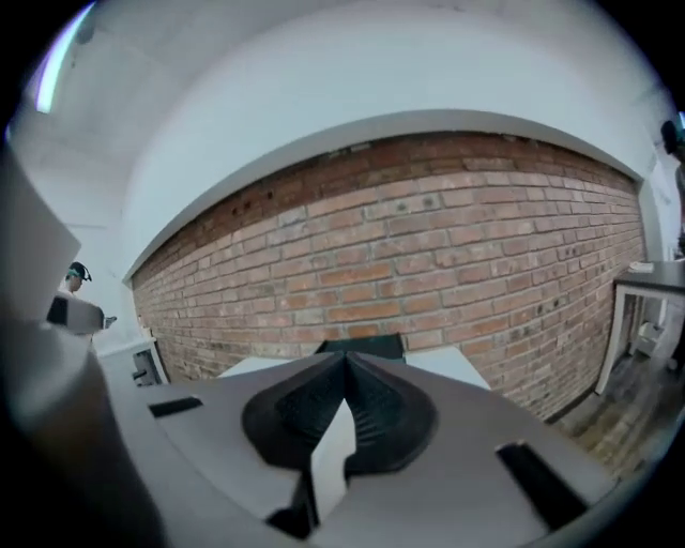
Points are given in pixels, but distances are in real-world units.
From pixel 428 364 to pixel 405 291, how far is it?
0.728 ft

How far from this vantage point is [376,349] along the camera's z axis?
417 mm

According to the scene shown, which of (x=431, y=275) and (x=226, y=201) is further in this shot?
(x=226, y=201)

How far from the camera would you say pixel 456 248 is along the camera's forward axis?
43.1 cm

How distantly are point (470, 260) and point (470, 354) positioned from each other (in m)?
0.310

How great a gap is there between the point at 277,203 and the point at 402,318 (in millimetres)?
592

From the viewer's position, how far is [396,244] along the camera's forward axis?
1.543ft

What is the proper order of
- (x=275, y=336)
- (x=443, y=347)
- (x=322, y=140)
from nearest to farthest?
1. (x=322, y=140)
2. (x=443, y=347)
3. (x=275, y=336)

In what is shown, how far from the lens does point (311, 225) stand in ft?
1.728

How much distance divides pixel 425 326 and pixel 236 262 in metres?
0.756

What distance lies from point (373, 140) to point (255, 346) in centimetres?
91.3

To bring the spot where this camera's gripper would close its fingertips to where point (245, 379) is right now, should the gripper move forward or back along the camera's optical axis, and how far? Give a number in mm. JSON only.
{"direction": "back", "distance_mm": 51}

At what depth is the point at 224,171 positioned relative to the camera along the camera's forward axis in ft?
1.440

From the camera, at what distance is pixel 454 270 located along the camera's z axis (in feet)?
1.425

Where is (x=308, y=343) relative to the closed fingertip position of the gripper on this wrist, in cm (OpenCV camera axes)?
(-12.2, 19.4, 43.6)

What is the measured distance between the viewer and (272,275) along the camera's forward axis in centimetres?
56.7

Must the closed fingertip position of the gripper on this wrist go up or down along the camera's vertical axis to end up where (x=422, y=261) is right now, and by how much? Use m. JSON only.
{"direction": "up", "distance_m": 0.089}

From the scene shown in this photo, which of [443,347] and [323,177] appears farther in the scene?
[323,177]

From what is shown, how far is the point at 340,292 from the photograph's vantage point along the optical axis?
20.14 inches

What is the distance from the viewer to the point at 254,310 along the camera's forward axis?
59.3cm

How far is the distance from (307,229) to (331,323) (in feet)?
1.070

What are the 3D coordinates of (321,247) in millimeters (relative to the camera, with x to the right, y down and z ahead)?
(-76, -85, 522)

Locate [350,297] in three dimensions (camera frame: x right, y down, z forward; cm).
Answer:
(1.7, 7.4, 50.5)

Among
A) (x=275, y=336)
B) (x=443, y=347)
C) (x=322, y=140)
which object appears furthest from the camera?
(x=275, y=336)

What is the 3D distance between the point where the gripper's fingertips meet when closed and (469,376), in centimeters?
39.7

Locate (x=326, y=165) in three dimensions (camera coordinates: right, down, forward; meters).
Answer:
(-0.063, -0.381, 0.505)
